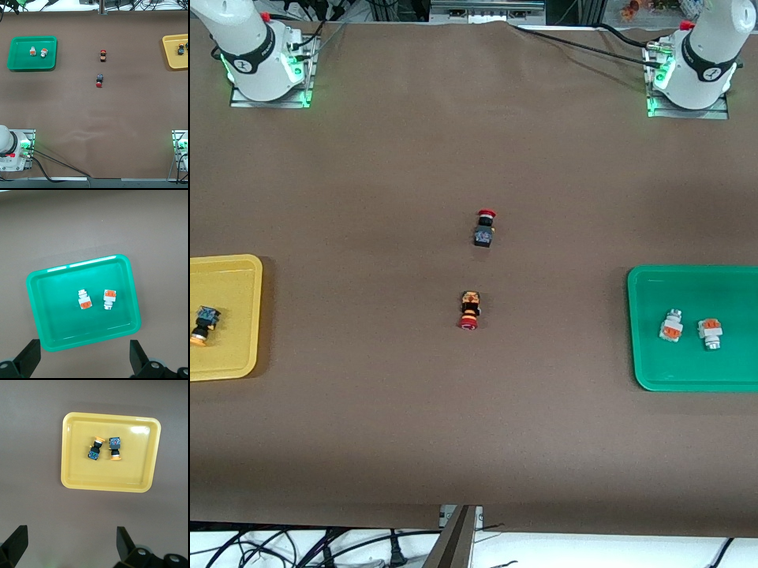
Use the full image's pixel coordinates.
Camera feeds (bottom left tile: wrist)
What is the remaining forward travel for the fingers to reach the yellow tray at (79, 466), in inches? 16.2in
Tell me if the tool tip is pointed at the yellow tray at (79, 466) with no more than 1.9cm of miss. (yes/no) no
